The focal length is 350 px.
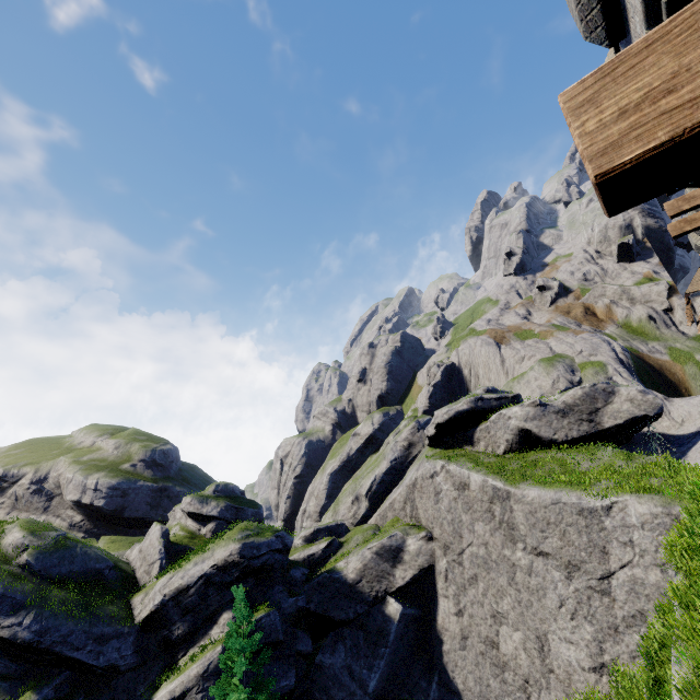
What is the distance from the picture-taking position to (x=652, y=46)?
1.30 metres

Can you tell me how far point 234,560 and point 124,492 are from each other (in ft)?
102

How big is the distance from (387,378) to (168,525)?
158ft

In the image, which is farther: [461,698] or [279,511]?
[279,511]

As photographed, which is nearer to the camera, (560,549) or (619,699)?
(619,699)

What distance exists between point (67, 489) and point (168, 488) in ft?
41.4

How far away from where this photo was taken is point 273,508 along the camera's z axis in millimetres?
70500

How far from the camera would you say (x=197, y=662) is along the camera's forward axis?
23.2m

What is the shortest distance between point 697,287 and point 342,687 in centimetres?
4959

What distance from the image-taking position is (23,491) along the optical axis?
164 ft

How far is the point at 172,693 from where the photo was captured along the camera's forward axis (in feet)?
74.6

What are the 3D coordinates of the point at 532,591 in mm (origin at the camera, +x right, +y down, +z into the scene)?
(11179, 14804, 21484)

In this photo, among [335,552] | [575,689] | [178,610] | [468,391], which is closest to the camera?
[575,689]

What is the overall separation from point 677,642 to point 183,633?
29.4m

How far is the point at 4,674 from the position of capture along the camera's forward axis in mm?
23812

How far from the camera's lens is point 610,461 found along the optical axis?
2447 centimetres

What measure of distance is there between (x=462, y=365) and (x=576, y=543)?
137 ft

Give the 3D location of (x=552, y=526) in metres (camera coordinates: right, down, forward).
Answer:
(12.19, 10.61, 21.03)

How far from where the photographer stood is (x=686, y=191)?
22.4 m

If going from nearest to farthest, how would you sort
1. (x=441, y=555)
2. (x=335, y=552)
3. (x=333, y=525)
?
1. (x=441, y=555)
2. (x=335, y=552)
3. (x=333, y=525)

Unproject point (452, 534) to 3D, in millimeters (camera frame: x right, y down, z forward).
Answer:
(8273, 14908, 28312)

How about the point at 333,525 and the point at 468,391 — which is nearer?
the point at 333,525

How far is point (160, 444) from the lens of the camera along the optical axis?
5909 centimetres
